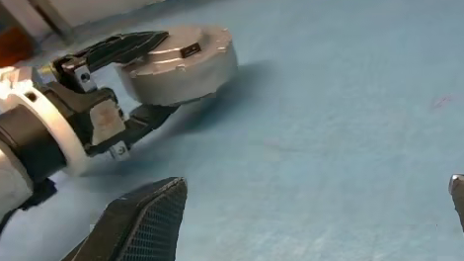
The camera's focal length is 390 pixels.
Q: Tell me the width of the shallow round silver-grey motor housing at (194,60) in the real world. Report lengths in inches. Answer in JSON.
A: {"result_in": 2.2}
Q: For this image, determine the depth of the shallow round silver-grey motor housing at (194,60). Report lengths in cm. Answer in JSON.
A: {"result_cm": 30.1}
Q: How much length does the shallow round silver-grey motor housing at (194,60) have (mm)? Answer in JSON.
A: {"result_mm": 93}
